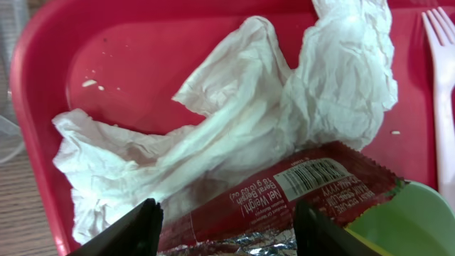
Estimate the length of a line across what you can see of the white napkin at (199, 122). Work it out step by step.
True size ≈ 18.0 cm
Opposite edges: (65, 174), (392, 49)
Size in pixels = √((392 − 65)² + (174 − 49)²) = 350 px
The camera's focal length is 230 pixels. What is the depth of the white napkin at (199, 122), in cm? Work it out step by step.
Depth = focal length × true size / size in pixels = 230 × 18.0 / 350 = 11.8 cm
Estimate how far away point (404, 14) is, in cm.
14.6
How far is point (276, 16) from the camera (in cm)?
12.7
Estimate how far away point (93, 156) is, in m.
0.10
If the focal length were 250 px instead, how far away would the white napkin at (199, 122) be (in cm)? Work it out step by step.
Depth = focal length × true size / size in pixels = 250 × 18.0 / 350 = 12.9 cm
